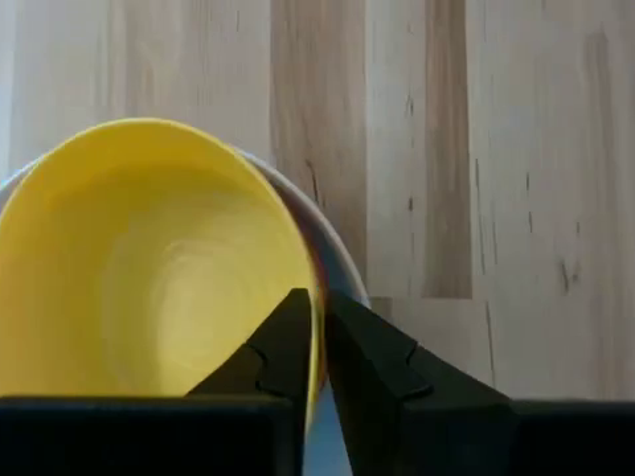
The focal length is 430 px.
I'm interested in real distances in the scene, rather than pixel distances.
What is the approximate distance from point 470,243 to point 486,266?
0.012 metres

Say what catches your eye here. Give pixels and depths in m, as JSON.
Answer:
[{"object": "yellow bowl", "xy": [138, 258], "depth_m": 0.137}]

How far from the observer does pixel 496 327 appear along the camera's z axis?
18.7cm

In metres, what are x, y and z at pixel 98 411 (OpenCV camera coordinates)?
(-0.018, 0.014, 0.033)

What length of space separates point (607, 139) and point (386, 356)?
0.576 ft

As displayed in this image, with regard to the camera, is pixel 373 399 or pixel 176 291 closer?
pixel 373 399

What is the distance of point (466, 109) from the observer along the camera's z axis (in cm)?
19.7

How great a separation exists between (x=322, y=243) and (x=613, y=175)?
0.458 feet

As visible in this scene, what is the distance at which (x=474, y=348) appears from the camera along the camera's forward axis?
0.187 metres

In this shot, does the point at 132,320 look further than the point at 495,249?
No

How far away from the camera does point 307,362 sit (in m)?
0.075

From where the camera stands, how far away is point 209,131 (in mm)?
203

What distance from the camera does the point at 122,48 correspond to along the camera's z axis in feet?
0.685

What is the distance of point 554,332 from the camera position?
18.6 cm

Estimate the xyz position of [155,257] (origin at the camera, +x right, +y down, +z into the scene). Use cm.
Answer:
(-5.4, 0.6, 13.8)

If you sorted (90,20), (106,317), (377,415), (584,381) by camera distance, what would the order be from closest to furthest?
(377,415), (106,317), (584,381), (90,20)

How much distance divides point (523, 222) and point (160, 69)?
0.600 feet

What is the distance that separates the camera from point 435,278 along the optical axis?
190 mm
